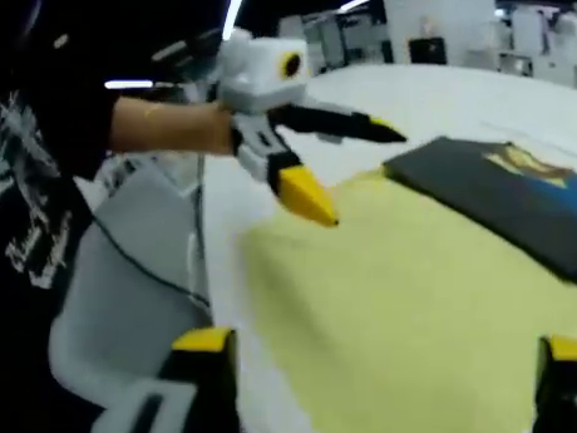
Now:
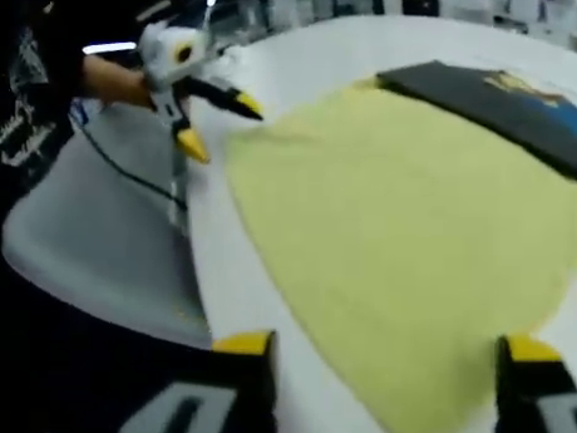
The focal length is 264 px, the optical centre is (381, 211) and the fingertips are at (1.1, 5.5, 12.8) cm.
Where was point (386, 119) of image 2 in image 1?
[391, 221]
